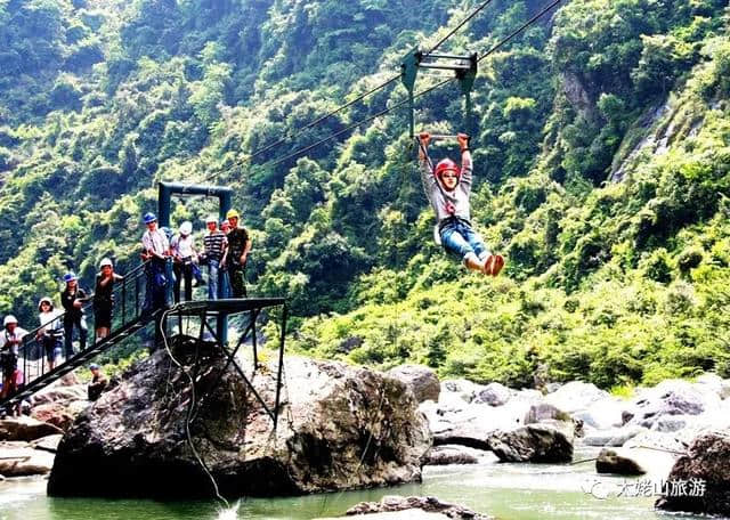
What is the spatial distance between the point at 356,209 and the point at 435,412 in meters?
36.7

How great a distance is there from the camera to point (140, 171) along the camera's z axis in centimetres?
7756

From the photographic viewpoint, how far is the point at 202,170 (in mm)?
74938

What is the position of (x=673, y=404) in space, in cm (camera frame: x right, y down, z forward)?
(586, 274, 2075)

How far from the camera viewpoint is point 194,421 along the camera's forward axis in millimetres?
15062

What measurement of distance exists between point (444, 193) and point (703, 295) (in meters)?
22.2

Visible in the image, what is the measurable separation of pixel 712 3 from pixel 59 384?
39015 mm

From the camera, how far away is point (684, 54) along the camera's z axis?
2041 inches

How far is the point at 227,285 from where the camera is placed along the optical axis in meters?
16.6

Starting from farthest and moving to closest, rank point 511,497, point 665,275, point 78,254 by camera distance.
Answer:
point 78,254
point 665,275
point 511,497

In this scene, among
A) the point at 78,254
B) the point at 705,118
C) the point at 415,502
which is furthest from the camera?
the point at 78,254

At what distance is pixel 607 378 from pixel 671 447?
643 inches

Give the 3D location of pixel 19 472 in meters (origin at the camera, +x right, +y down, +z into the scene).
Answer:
(-5.81, 3.58, 18.42)

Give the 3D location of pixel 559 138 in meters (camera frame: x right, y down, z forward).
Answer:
(10.14, -6.33, 56.97)

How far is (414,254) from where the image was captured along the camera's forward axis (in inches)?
2288

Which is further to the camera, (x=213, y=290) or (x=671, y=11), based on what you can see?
(x=671, y=11)

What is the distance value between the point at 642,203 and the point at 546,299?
6.38 meters

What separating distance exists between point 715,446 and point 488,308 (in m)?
33.7

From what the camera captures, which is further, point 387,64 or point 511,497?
point 387,64

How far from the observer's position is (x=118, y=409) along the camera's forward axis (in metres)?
15.4

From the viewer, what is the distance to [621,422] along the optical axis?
22438 mm

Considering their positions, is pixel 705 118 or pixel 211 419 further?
pixel 705 118

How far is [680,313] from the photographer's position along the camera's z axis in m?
32.9
